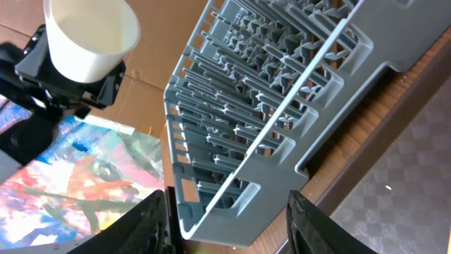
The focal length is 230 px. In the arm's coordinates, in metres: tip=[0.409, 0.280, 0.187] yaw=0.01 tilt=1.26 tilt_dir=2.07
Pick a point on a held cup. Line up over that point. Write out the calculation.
Held cup: pixel (92, 35)
Going straight down, the gripper lands at: (418, 241)
Offset right in the image ≈ -0.094 m
Offset up in the image ≈ 0.161 m
Image right, in the arm's axes = (cos(yaw), sin(yaw)) = (cos(0.01), sin(0.01)) = (1.000, 0.010)
Image up, in the arm's axes = (-sin(yaw), cos(yaw)) = (-0.010, 1.000)
Move = offset right × image right + offset up × image up = -0.094 × (1.000, 0.010) + 0.161 × (-0.010, 1.000) = (-0.096, 0.160) m
Goal = tip + move = (0.409, 0.280) + (-0.096, 0.160) = (0.313, 0.440) m
Length of the move = √((-0.096)² + 0.160²) = 0.187 m
Already lined up (within 0.02 m)? 0.187 ≥ 0.02, so no
